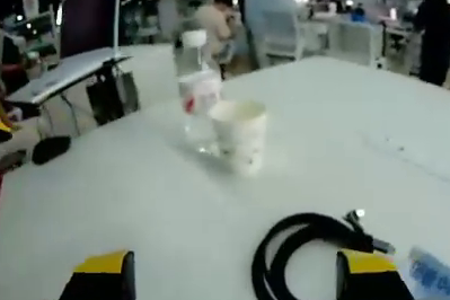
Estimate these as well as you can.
<question>Could a parallel gripper set to 100 mm close around the paper cup at pixel (227,112)?</question>
<answer>yes</answer>
<question>Of the paper cup at pixel (227,112) and the monitor at pixel (89,8), which is a longer way from the camera?</question>
<answer>monitor</answer>
<question>How long is it, the paper cup at pixel (227,112) in millimetres? Digits only.</question>
<answer>90</answer>
